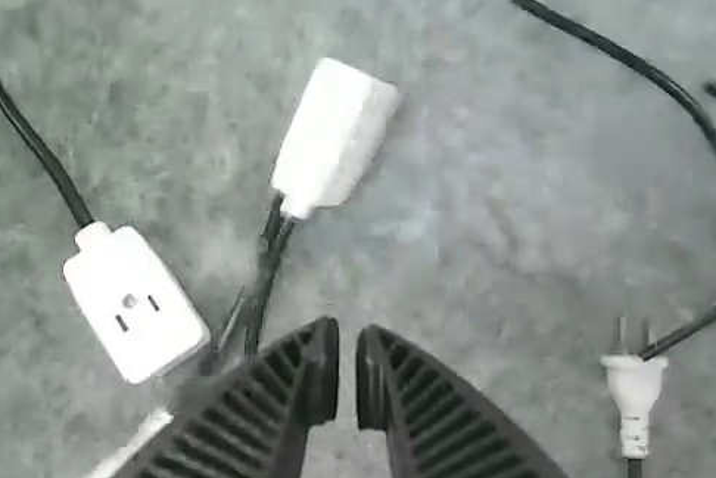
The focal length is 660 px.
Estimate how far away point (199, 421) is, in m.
0.095
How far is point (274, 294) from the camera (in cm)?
25.0
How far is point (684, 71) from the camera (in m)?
0.294
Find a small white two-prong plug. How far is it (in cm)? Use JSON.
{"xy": [637, 378], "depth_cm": 25.5}
